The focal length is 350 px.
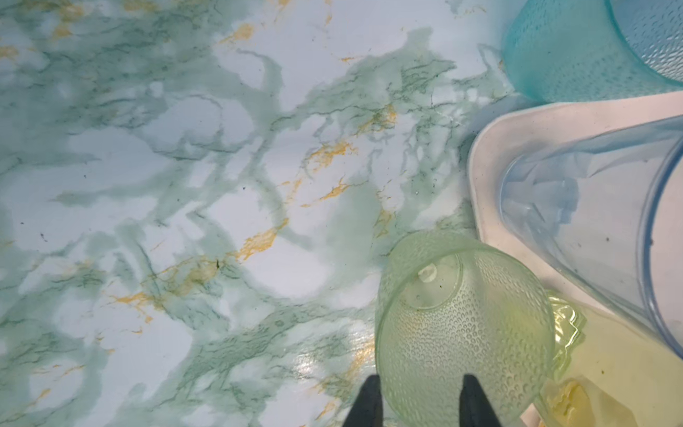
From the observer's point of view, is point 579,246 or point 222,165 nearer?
point 579,246

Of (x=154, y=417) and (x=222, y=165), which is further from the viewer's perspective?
(x=154, y=417)

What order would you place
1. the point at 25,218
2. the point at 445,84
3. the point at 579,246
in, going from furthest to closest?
the point at 25,218 → the point at 445,84 → the point at 579,246

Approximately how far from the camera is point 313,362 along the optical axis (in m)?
0.25

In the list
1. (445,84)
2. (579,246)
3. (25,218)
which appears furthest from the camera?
(25,218)

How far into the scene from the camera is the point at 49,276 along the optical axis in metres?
0.24

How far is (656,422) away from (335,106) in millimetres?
211

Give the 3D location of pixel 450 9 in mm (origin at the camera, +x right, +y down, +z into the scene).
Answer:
(70, -125, 213)

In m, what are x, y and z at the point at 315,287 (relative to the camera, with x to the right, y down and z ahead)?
(-0.014, 0.044, 0.241)

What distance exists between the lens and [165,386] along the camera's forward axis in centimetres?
25.2

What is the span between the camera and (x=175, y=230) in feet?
0.79

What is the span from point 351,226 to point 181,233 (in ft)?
0.33

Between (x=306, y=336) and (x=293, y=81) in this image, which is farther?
(x=306, y=336)

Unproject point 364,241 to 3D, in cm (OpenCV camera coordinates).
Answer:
(1.7, 1.6, 23.5)

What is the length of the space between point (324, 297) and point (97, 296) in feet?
0.42

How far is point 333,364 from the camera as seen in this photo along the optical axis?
247 millimetres

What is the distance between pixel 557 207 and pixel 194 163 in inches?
8.03

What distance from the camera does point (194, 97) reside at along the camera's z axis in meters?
0.23

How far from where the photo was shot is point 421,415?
14.5 centimetres

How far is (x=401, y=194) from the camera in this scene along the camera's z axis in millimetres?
230

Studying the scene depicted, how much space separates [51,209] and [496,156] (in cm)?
26.7

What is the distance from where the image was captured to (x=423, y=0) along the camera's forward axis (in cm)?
21.3

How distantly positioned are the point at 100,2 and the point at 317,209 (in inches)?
6.29
